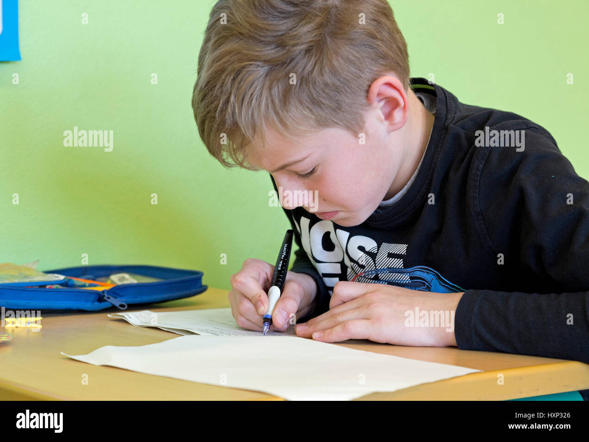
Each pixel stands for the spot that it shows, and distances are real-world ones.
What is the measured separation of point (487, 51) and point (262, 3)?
3.72ft

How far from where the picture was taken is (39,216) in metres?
1.17

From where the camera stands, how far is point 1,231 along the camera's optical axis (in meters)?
1.13

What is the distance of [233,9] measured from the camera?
76 cm

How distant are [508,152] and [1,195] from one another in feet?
2.96

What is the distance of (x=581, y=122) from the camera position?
183 cm

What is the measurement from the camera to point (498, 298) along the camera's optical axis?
2.29ft

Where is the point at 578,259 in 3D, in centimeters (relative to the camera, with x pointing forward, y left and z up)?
(66, -32, -4)

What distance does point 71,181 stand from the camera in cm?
120

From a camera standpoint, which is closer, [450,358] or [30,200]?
[450,358]

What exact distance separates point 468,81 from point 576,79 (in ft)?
1.29

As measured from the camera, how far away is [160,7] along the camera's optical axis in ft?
4.12

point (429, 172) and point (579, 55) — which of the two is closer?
point (429, 172)

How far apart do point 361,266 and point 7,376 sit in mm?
561

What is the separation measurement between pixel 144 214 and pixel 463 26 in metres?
1.02

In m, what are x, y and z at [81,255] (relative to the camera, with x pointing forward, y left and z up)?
(1.22, 0.44, -0.07)

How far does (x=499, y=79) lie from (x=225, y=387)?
4.87 ft

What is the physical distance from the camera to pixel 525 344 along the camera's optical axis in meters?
0.66

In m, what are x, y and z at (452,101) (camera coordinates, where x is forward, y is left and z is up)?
(0.92, -0.25, 0.19)
